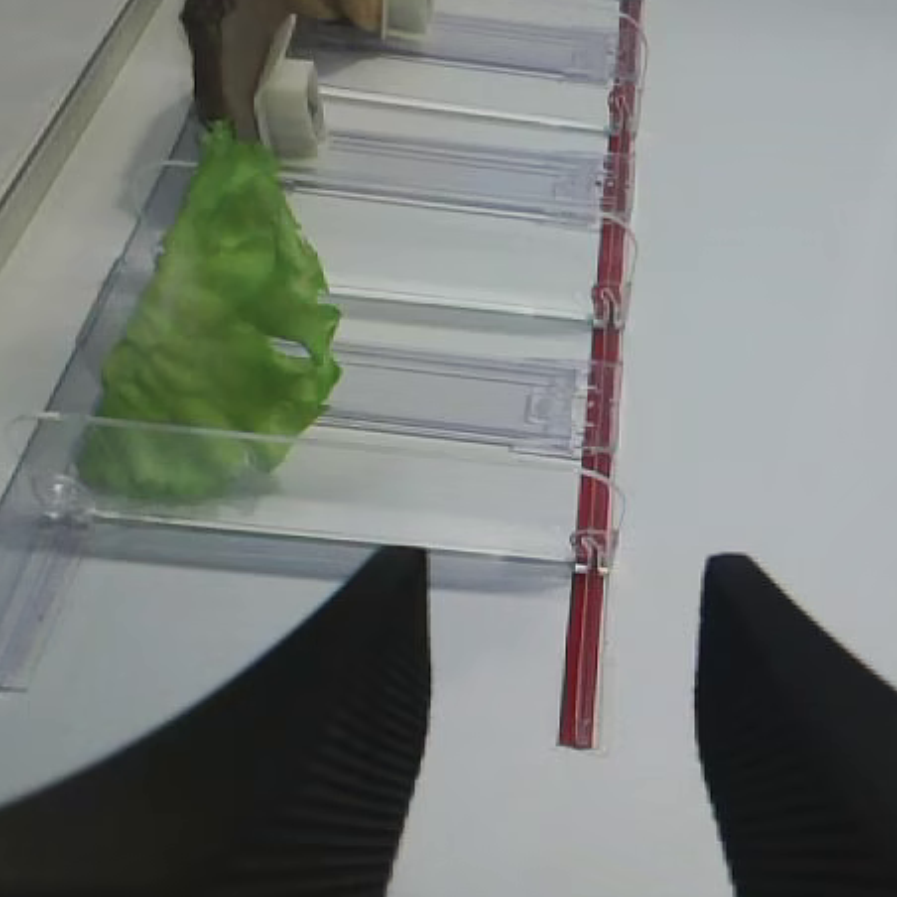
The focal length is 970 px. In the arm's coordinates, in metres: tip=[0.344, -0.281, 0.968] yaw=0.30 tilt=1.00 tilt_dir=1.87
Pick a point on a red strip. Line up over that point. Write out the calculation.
Red strip: pixel (582, 673)
Spot straight below the gripper: (564, 868)
Error right in the image ≈ 0.005 m
Error up in the image ≈ 0.053 m
Image right, in the arm's axes = (cos(yaw), sin(yaw)) = (cos(0.30), sin(0.30)) = (0.955, 0.296)
Image up, in the arm's axes = (-sin(yaw), cos(yaw)) = (-0.296, 0.955)
Move = error right · image right + error up · image up = 0.005 · (0.955, 0.296) + 0.053 · (-0.296, 0.955) = (-0.011, 0.052) m
New position = tip + move = (0.344, -0.281) + (-0.011, 0.052) = (0.333, -0.229) m
Distance to move = √((-0.011)² + 0.052²) = 0.053 m
Lined up before moving (within 0.02 m)? 0.053 ≥ 0.02, so no
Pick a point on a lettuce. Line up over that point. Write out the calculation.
Lettuce: pixel (203, 360)
Spot straight below the gripper: (564, 868)
Error right in the image ≈ -0.110 m
Error up in the image ≈ 0.129 m
Image right, in the arm's axes = (cos(yaw), sin(yaw)) = (cos(0.30), sin(0.30)) = (0.955, 0.296)
Image up, in the arm's axes = (-sin(yaw), cos(yaw)) = (-0.296, 0.955)
Move = error right · image right + error up · image up = -0.110 · (0.955, 0.296) + 0.129 · (-0.296, 0.955) = (-0.143, 0.091) m
New position = tip + move = (0.344, -0.281) + (-0.143, 0.091) = (0.201, -0.190) m
Distance to move = √((-0.143)² + 0.091²) = 0.169 m
Lined up before moving (within 0.02 m)? 0.169 ≥ 0.02, so no
